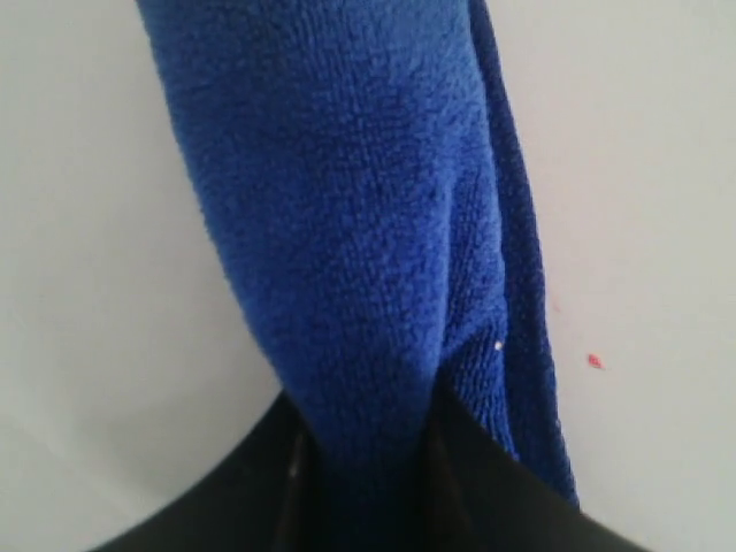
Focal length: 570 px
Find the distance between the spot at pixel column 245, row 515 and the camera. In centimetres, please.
7 cm.
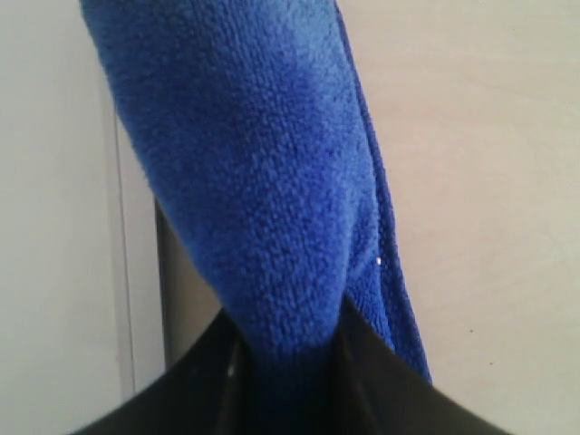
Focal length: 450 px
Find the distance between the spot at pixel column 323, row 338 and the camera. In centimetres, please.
9 cm.
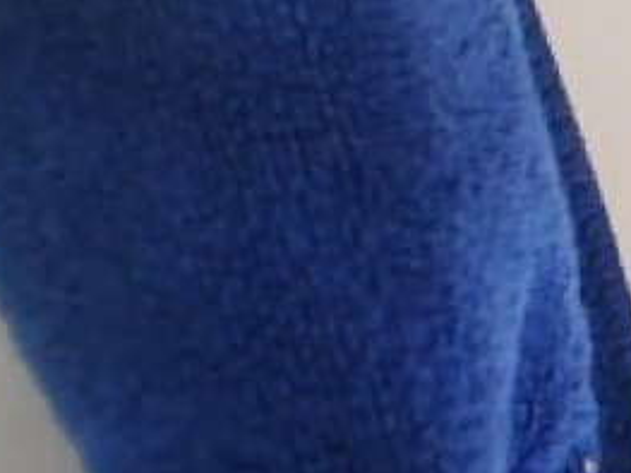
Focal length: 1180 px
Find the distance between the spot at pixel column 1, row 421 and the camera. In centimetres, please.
15 cm.
